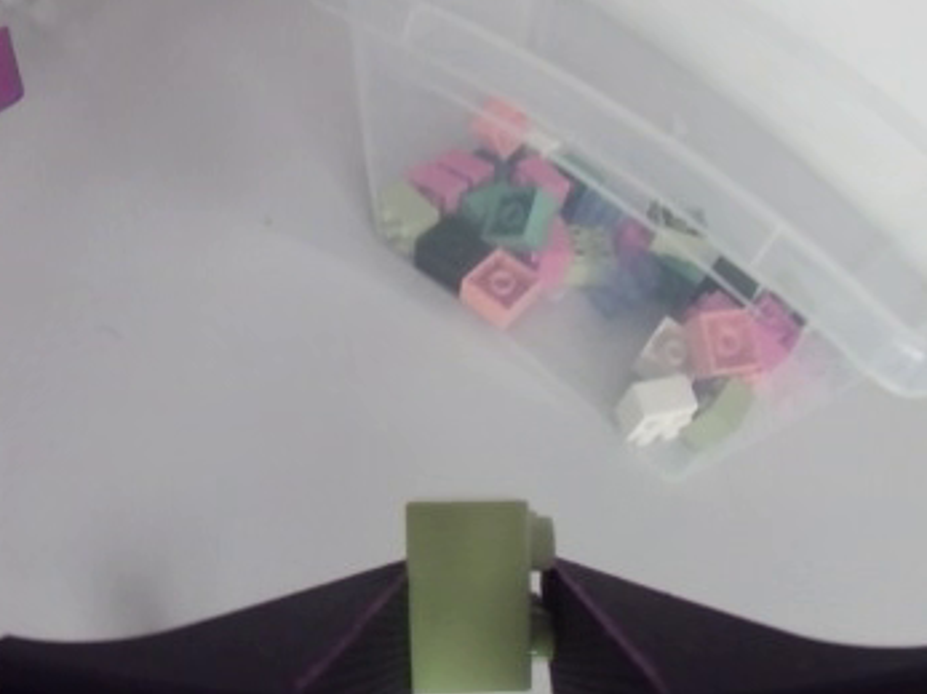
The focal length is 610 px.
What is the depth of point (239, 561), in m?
0.26
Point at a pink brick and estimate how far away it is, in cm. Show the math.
Location: (500, 284)
Opposite edges: (479, 266), (524, 312)
Size in pixels = sqrt((524 - 479)**2 + (312 - 266)**2) = 64 px
Real size ~ 3.2 cm
Depth = focal length * real size / size in pixels = 610 * 3.2 / 64 = 30.5 cm
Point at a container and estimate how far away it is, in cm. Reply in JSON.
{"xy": [661, 190], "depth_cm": 16.4}
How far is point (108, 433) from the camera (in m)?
0.27
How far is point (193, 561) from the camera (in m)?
0.25
